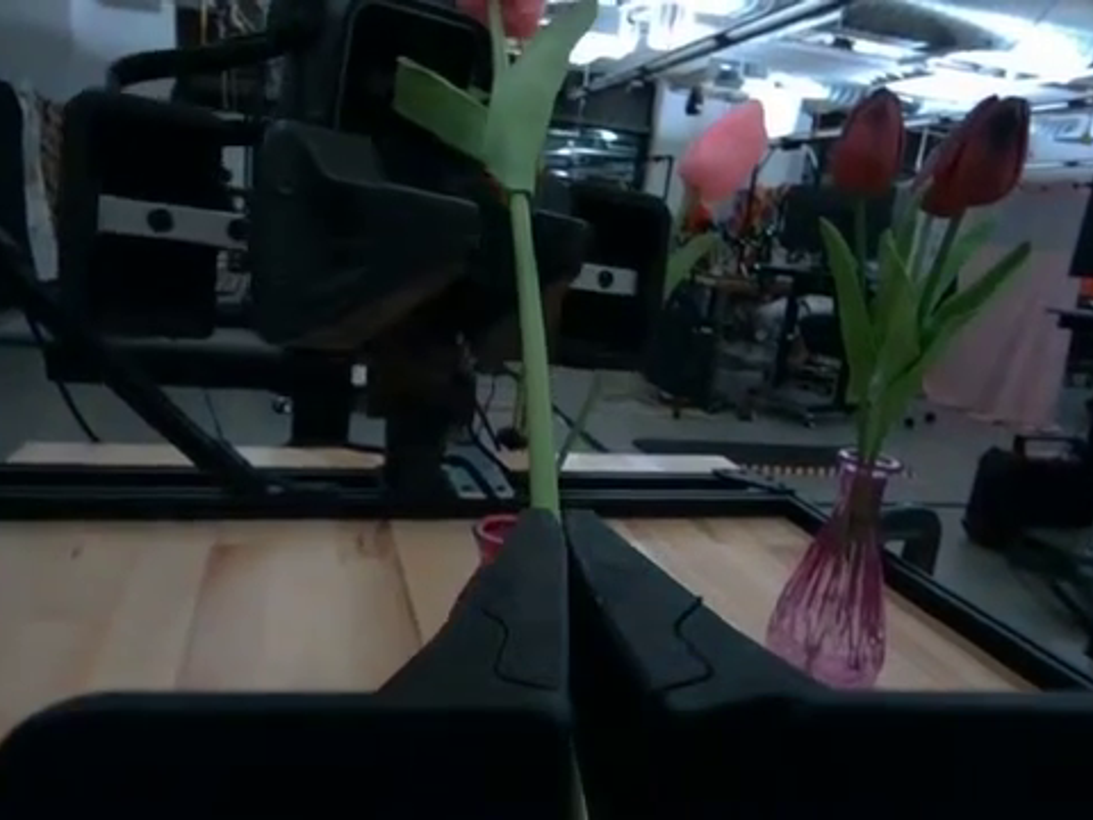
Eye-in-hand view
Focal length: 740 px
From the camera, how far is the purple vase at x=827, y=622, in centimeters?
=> 42.8
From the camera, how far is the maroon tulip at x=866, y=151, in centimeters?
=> 36.5
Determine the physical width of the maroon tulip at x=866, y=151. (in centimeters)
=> 2.9
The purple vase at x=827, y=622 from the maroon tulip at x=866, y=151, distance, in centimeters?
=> 26.0
